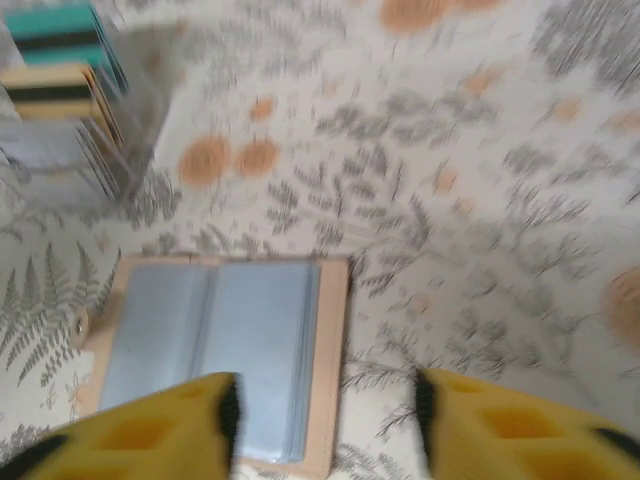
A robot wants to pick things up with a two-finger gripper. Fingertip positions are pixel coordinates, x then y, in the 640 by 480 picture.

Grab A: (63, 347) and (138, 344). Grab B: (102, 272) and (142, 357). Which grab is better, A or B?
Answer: A

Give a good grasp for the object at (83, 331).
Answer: [[90, 367], [111, 295]]

